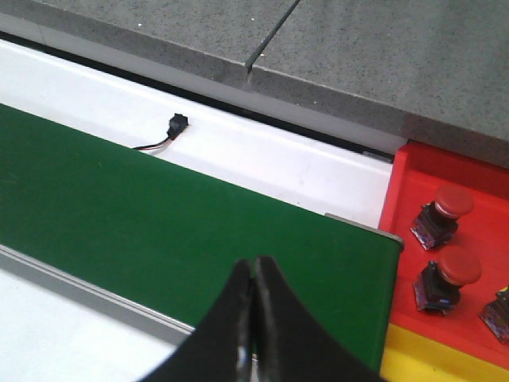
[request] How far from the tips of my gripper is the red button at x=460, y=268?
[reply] 29.4 cm
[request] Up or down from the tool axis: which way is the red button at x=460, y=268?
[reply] down
